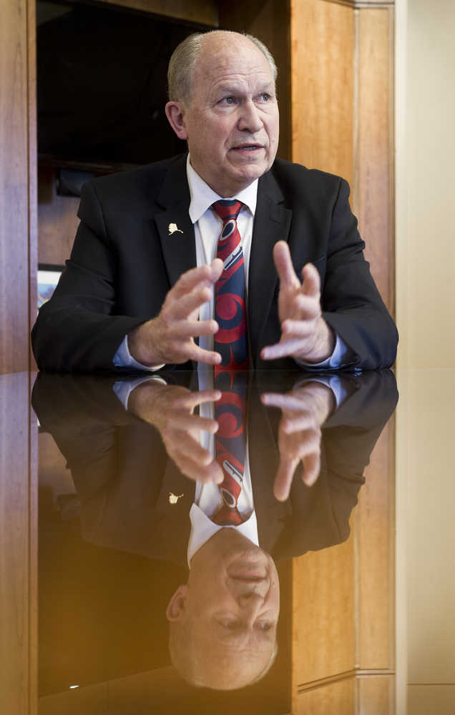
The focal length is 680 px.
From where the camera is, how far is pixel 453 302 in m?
3.70

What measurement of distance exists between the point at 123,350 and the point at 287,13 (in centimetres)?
277

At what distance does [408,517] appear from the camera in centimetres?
22

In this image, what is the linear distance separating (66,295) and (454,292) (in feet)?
8.99

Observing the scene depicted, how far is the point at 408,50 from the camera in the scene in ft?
11.8

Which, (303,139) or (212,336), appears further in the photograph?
(303,139)

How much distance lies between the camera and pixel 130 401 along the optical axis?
573mm

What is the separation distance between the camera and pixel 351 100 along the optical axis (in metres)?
3.41

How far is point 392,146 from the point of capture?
346cm

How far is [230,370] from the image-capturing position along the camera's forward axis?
1366 mm

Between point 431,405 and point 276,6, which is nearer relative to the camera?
point 431,405

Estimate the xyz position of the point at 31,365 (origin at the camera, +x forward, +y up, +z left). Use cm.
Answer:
(304, -3, 87)

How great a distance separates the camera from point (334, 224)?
155cm

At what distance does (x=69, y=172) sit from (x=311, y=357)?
4.01 meters

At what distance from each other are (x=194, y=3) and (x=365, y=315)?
3.38 metres

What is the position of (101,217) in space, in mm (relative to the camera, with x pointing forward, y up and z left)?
(1501, 307, 275)

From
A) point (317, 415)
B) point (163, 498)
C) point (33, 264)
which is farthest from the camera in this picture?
point (33, 264)

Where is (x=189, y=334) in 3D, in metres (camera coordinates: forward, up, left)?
(0.89, 0.03, 0.05)

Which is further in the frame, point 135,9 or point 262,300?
point 135,9

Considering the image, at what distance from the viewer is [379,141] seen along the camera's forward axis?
346 centimetres

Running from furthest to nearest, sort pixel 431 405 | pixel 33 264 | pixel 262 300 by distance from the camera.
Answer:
pixel 33 264 → pixel 262 300 → pixel 431 405

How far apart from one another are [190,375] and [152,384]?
0.79 ft

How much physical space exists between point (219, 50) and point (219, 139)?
0.22 metres
